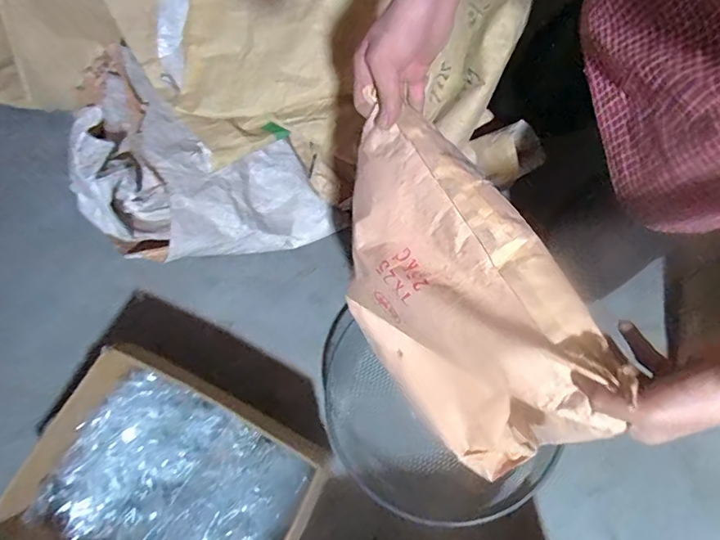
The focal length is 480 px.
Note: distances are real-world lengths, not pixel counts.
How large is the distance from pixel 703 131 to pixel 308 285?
74.1 cm

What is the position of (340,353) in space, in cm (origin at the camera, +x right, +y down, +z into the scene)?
(-3.4, 15.5, 89.3)

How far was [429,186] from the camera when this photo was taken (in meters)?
0.45

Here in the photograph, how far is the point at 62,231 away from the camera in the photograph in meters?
1.15

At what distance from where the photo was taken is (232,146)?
91.9cm

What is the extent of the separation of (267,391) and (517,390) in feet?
2.03

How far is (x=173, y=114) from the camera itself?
0.93m

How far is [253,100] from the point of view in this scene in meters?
0.92

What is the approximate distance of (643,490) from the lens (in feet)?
2.74

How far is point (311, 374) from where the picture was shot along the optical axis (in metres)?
0.96

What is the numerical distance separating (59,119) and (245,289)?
0.65 meters

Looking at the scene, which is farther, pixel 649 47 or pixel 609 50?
pixel 609 50

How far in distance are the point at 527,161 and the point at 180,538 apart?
89.4 cm

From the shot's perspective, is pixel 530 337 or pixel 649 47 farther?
pixel 649 47

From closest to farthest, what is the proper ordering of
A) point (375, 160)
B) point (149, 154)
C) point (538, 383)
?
point (538, 383)
point (375, 160)
point (149, 154)

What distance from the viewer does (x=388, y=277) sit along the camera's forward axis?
488 millimetres

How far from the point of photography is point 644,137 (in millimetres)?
520

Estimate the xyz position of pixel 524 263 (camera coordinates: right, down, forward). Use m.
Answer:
(0.145, -0.005, 0.412)

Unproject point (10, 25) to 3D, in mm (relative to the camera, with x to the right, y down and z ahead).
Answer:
(-713, -500, 1022)

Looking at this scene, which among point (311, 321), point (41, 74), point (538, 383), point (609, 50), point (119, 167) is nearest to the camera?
point (538, 383)

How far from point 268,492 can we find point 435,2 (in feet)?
2.24

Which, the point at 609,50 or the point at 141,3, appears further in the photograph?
the point at 141,3

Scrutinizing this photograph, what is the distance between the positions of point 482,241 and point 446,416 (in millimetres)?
376
